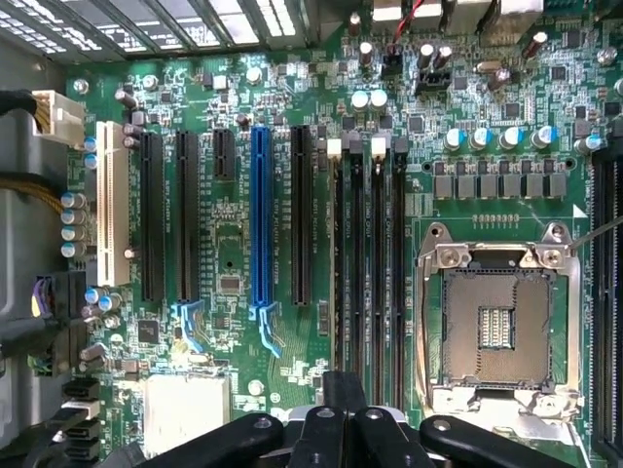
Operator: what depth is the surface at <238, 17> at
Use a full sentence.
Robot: Along the camera's viewing axis, the surface at <238, 17> is 17.3 centimetres out.
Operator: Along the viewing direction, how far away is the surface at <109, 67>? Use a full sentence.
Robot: Relative to the camera, the surface at <109, 67> sits at a depth of 21.3 centimetres.
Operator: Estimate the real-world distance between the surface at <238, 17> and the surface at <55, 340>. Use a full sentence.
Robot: The distance from the surface at <238, 17> to the surface at <55, 340> is 18.3 centimetres.
